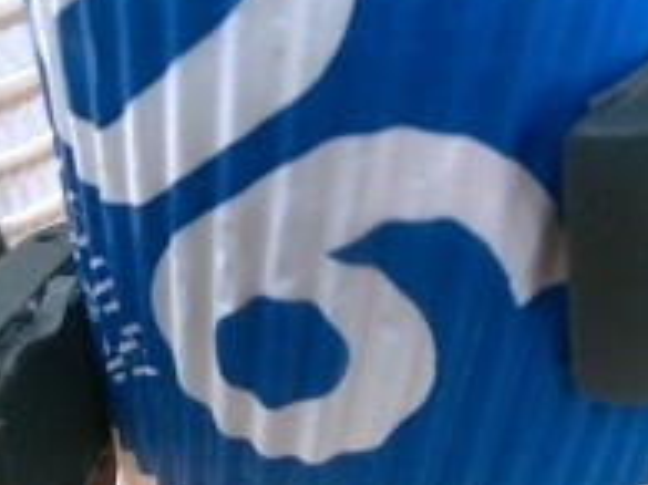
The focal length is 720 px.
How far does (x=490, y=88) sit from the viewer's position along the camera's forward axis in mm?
37

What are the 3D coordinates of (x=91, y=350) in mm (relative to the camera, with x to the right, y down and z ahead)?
(-25, 12, 79)

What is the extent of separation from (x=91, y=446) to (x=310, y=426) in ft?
0.127

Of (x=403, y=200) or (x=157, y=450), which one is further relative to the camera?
(x=157, y=450)

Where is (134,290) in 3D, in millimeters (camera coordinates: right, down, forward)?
(-14, 4, 54)

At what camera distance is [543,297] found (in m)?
0.047

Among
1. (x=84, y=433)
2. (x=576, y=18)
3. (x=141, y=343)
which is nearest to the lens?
(x=576, y=18)

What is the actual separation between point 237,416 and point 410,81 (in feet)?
0.095

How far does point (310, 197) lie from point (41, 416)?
44 millimetres

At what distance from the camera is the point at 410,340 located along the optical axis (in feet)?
0.151

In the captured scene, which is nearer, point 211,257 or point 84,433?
point 211,257

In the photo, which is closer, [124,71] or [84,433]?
[124,71]

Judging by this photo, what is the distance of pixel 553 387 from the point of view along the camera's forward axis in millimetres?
48

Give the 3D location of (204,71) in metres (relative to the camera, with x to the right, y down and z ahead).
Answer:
(-0.007, -0.009, 0.041)

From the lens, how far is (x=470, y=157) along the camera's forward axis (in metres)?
0.040

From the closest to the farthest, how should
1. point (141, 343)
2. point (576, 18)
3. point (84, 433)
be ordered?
point (576, 18) → point (141, 343) → point (84, 433)

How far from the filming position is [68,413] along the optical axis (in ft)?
0.247

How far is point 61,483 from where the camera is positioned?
7.5 centimetres

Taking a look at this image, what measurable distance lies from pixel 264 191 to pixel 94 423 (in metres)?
0.048

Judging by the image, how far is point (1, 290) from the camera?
0.078m

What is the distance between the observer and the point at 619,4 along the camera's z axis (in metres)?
0.036

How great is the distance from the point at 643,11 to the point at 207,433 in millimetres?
42

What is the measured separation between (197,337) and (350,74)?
2.3 centimetres
